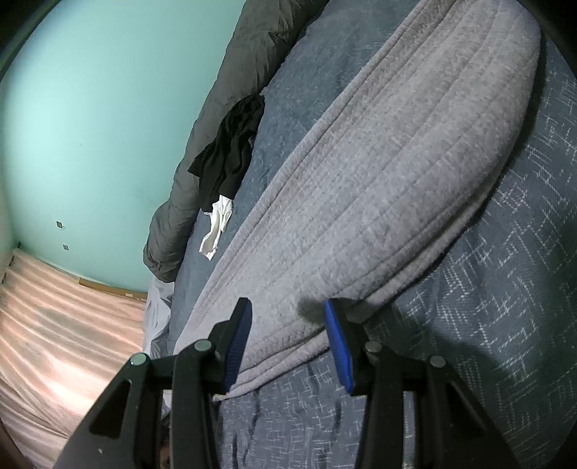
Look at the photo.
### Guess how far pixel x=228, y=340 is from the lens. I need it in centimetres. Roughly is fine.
Around 9 centimetres.

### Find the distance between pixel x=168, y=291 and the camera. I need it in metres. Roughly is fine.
1.24 metres from the camera.

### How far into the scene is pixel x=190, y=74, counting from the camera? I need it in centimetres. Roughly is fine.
Roughly 72 centimetres from the viewpoint.

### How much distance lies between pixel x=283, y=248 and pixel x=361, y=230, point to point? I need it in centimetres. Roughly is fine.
Roughly 10 centimetres in a straight line.

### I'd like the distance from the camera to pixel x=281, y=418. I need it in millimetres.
The camera is 170 millimetres from pixel x=281, y=418.

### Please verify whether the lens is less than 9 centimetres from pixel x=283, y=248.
No

